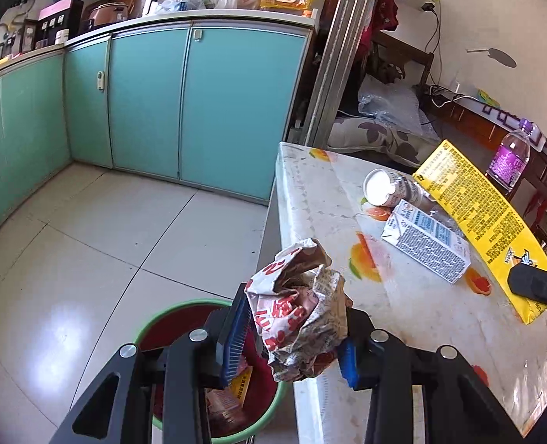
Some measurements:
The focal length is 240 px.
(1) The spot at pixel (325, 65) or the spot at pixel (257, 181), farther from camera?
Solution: The spot at pixel (257, 181).
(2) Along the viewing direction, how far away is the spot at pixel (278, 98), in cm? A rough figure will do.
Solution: 74 cm.
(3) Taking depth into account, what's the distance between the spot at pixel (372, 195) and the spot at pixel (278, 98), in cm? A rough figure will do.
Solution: 58 cm.
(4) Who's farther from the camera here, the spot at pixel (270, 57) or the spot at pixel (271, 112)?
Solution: The spot at pixel (271, 112).
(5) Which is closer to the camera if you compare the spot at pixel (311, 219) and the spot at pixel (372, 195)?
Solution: The spot at pixel (311, 219).
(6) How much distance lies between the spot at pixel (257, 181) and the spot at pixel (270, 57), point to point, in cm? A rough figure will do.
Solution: 49 cm.
